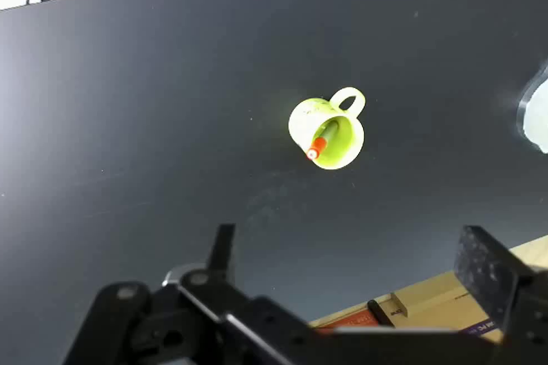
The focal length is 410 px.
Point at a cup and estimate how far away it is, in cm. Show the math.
Location: (307, 122)
Endpoints: (295, 142), (360, 122)
Size in pixels = sqrt((360 - 295)^2 + (142 - 122)^2) = 68 px
Real size ≈ 10.3 cm
Distance from the camera = focal length * real size / size in pixels = 410 * 10.3 / 68 = 62.1 cm
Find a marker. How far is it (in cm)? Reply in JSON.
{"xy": [320, 146], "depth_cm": 57.3}
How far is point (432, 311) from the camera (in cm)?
190.5
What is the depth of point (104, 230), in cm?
65.7
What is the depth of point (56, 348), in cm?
73.2
